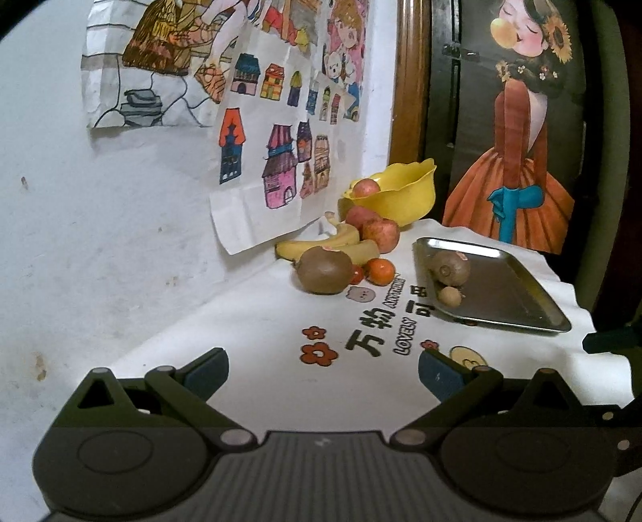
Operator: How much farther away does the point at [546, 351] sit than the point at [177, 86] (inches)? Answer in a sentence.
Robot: Depth difference is 2.6 inches.
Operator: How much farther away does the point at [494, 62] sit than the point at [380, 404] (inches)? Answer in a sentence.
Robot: Depth difference is 20.6 inches.
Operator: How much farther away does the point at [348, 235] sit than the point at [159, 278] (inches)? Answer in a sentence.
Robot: Depth difference is 8.3 inches.
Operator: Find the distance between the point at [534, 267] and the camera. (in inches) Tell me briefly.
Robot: 20.5 inches, roughly.
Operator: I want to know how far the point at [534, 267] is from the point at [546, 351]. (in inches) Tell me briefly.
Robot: About 13.7 inches.
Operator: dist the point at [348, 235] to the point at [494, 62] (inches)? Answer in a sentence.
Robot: My estimate is 37.5 inches.
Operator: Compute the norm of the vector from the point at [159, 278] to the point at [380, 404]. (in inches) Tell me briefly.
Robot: Estimated: 8.3 inches.
